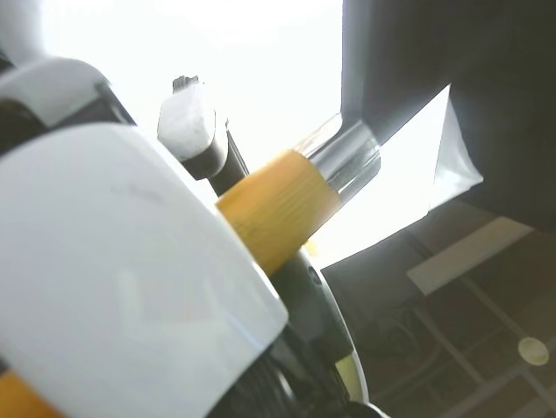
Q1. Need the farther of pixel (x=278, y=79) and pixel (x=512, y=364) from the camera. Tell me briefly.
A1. Looks like pixel (x=512, y=364).

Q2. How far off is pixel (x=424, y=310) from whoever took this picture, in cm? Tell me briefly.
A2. The camera is 209.1 cm from pixel (x=424, y=310).

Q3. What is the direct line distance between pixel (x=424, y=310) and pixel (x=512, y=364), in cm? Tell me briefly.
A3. ~64.6 cm

